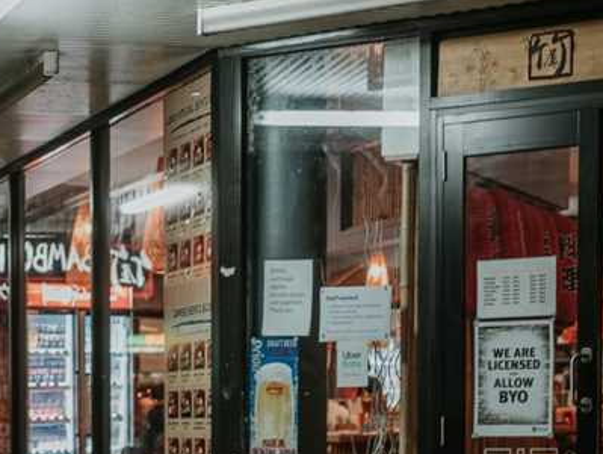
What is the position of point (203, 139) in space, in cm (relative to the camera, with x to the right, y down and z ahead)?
(-47, -42, 717)

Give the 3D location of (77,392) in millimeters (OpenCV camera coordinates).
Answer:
(-1390, 1029, 9136)

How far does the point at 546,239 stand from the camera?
239 inches

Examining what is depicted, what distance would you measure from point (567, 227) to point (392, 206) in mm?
850

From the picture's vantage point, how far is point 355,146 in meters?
6.58

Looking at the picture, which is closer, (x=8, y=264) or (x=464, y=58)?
(x=464, y=58)

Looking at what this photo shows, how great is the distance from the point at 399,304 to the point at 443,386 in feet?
1.48

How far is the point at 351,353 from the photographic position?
21.5 ft

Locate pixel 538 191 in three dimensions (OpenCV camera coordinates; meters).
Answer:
(0.99, -0.15, 6.10)

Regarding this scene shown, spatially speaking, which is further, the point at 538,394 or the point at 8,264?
the point at 8,264

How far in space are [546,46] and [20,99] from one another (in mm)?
2693

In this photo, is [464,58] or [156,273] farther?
[156,273]

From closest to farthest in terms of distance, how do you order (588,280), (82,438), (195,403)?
(588,280) → (195,403) → (82,438)

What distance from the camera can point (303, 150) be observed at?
22.1ft

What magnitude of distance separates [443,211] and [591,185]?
662 mm

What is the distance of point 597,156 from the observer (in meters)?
5.88

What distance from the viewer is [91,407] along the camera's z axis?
28.4 ft

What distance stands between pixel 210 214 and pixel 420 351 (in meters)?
1.37

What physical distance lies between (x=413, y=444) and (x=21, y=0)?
2.46m

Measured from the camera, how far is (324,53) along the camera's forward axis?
6.65 metres

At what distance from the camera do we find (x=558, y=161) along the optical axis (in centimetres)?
601

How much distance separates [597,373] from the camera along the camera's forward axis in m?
5.84

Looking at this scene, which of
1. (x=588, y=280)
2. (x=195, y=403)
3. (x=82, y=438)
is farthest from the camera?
(x=82, y=438)
